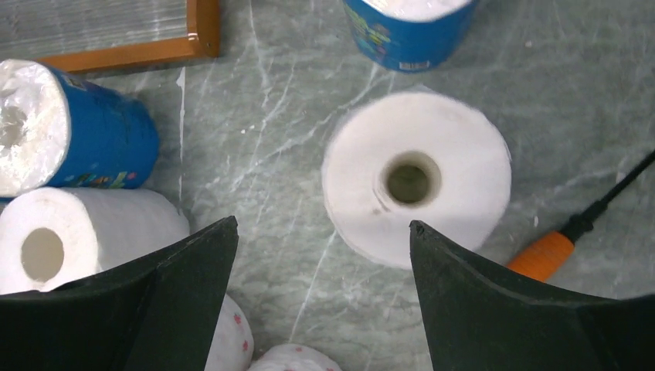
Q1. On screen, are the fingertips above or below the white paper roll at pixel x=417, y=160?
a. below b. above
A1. a

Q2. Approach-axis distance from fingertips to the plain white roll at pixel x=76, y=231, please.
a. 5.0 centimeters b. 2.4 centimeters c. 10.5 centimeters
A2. a

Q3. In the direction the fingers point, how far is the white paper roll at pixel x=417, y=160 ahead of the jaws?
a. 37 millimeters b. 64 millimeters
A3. b

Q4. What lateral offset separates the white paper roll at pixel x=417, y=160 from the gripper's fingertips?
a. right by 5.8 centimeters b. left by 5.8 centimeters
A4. a

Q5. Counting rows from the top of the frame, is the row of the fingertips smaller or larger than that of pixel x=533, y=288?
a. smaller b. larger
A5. a

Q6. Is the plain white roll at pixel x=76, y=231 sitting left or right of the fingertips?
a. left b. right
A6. a

